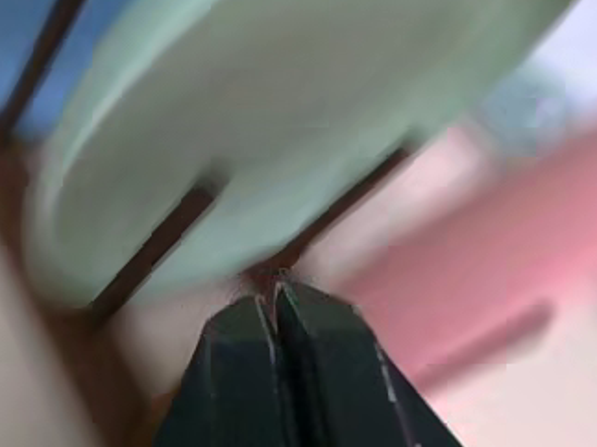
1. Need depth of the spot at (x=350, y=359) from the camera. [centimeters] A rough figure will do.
The camera is 7 cm from the spot at (x=350, y=359).
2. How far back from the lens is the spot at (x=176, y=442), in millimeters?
65 mm, roughly.
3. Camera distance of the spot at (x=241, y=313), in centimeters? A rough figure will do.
About 8 cm from the camera.
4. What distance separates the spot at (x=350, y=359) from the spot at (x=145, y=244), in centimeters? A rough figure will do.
roughly 14 cm
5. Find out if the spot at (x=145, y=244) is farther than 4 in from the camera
yep
